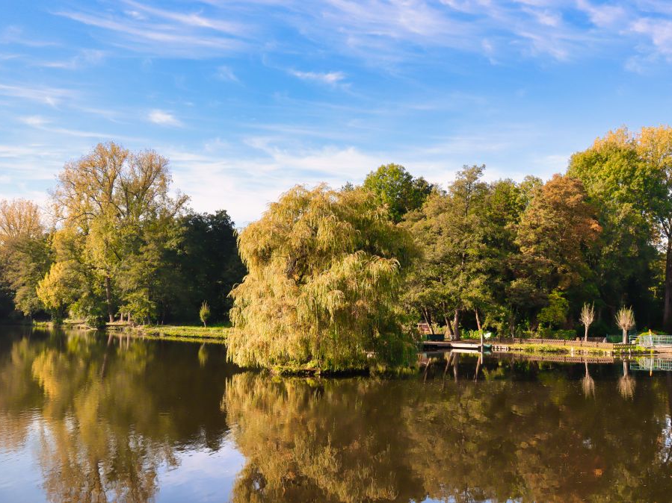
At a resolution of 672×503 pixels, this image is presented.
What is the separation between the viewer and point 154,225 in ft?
207

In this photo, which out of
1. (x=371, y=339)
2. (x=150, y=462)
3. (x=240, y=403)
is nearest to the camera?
(x=150, y=462)

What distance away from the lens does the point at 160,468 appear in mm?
13889

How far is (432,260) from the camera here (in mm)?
42881

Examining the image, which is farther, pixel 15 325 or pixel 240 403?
pixel 15 325

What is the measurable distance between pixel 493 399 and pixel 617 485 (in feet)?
31.8

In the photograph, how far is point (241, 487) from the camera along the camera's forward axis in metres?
12.7

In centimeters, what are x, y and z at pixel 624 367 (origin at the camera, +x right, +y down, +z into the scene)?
(1587, 640, 3124)

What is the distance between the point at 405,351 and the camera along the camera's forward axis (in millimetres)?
27408

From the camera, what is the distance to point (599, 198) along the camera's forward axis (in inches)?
1856

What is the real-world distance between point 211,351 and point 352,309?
18.6m

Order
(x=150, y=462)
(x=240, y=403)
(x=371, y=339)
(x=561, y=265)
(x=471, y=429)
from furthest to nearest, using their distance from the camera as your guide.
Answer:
(x=561, y=265)
(x=371, y=339)
(x=240, y=403)
(x=471, y=429)
(x=150, y=462)

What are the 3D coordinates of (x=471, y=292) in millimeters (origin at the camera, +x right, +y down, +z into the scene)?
(9542, 2925, 40692)

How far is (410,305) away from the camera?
42.9 meters

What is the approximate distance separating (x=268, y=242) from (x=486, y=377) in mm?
12296

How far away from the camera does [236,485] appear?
1279cm

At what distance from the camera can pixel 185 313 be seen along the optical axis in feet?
214

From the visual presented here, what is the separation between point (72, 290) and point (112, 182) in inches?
476

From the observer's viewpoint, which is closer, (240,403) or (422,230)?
(240,403)

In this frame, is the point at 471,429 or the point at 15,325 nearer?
the point at 471,429

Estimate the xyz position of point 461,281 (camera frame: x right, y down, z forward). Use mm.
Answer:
(8960, 2159, 41199)

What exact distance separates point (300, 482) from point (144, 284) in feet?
161

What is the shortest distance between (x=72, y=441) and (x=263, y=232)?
13317 mm
